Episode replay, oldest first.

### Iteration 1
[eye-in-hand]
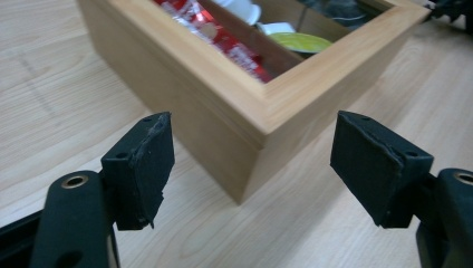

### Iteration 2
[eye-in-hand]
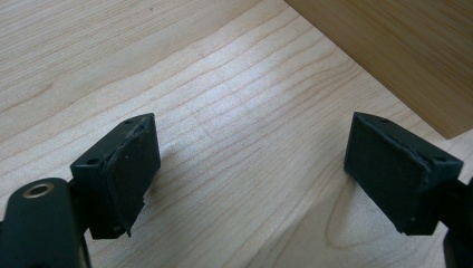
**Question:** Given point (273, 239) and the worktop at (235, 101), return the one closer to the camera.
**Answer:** Point (273, 239).

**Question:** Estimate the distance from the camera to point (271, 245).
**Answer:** Approximately 88 millimeters.

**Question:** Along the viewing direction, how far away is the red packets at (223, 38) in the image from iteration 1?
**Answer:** Approximately 193 millimeters.

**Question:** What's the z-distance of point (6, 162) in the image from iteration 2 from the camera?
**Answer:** Approximately 99 millimeters.

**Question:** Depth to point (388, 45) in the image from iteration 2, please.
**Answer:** Approximately 104 millimeters.

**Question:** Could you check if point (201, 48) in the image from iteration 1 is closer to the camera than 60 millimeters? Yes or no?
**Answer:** No.

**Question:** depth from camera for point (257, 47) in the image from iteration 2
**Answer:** Approximately 127 millimeters.

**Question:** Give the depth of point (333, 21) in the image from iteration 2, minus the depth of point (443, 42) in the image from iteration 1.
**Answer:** -267 millimeters.

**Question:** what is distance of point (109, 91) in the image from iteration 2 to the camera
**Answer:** Approximately 115 millimeters.

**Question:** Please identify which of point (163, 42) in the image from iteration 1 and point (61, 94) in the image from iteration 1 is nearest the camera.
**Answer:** Point (163, 42) in the image from iteration 1.

